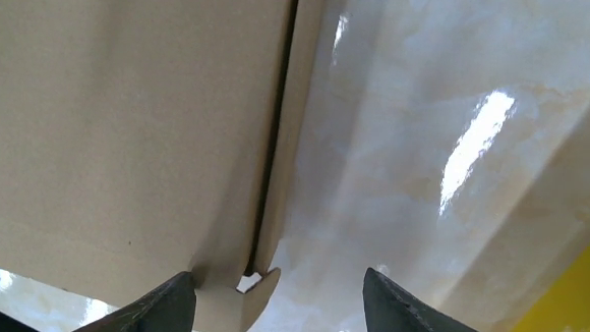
The depth of the cardboard seen at (125, 107) is 14.2 centimeters.
